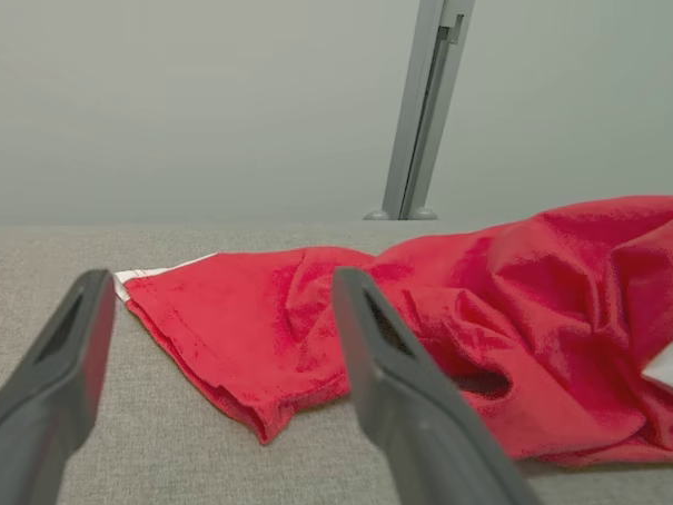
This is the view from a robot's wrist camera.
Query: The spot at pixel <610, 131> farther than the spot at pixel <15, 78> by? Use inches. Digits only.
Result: 9.1
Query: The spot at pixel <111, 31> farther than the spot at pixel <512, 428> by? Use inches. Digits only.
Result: 14.4
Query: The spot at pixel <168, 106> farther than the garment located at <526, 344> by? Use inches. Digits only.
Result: 15.3
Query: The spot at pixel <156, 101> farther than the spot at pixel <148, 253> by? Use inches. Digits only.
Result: 10.3
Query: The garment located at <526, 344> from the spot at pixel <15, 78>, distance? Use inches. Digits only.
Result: 24.3
